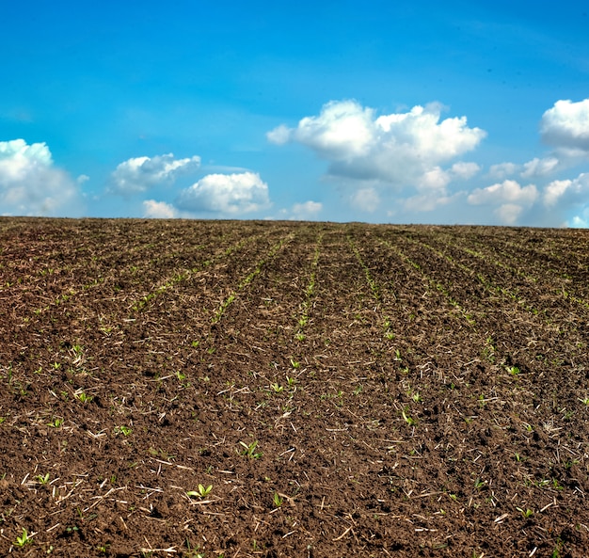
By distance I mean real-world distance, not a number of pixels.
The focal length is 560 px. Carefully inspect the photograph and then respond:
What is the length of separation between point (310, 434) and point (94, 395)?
2.90 meters

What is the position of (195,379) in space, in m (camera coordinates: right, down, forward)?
(-1.36, 1.38, 7.70)

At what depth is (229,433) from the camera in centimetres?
650

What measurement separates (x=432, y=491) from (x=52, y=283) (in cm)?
923

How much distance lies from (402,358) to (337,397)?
172 cm

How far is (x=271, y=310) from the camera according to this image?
34.2 feet

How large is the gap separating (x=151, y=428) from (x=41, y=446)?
1188 millimetres

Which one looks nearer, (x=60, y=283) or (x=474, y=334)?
(x=474, y=334)

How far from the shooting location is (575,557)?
479 centimetres

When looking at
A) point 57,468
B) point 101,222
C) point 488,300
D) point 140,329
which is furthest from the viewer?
point 101,222

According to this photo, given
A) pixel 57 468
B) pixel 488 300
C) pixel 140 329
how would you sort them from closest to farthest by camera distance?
pixel 57 468 → pixel 140 329 → pixel 488 300

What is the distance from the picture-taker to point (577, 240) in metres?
20.6

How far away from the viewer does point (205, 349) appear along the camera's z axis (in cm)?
863

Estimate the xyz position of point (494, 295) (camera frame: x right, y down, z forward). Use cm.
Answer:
(427, 36, 1196)

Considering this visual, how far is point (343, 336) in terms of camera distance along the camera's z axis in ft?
30.8

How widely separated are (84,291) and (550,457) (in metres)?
8.93

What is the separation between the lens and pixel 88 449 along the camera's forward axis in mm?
6152

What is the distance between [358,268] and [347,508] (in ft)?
30.2

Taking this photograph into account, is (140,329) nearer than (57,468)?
No

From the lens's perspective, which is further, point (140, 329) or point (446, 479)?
point (140, 329)

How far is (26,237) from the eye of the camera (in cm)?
1733

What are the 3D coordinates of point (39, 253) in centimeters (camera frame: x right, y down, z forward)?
(-668, -67, 1468)

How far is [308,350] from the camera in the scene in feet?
28.7
